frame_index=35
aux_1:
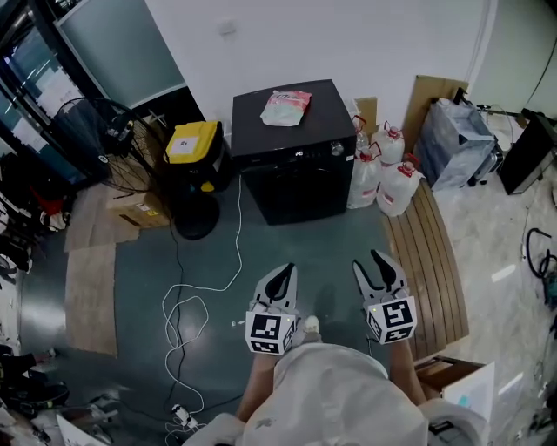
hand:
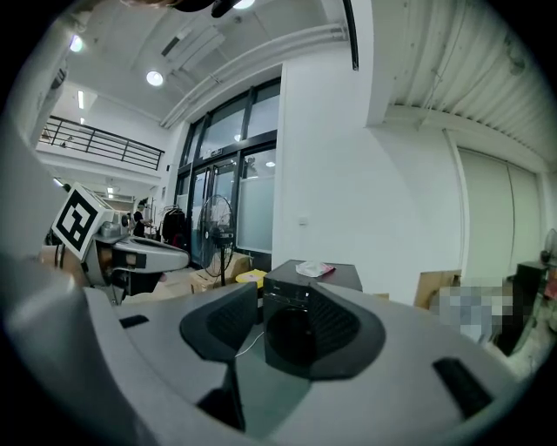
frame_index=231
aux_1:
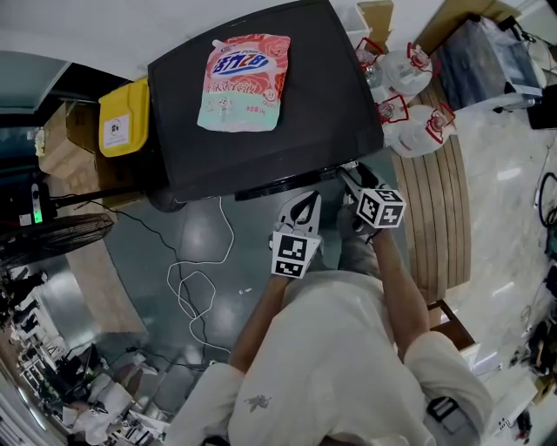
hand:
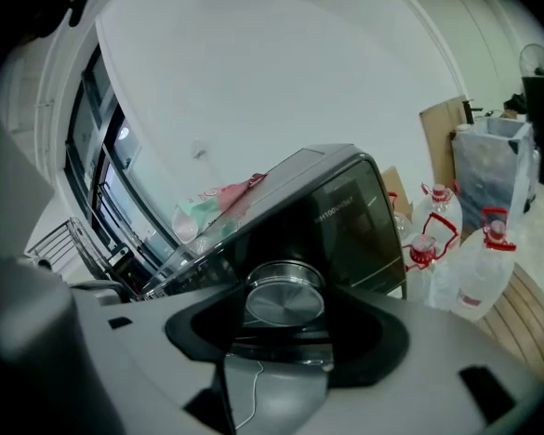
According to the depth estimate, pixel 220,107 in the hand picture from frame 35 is 3.01 m from the camera.
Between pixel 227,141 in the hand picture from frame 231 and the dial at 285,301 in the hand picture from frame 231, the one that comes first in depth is the dial at 285,301 in the hand picture from frame 231.
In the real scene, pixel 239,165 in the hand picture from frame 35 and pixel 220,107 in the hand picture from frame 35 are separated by 2.66 m, point to point.
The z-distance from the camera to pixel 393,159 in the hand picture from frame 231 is 0.65 m.
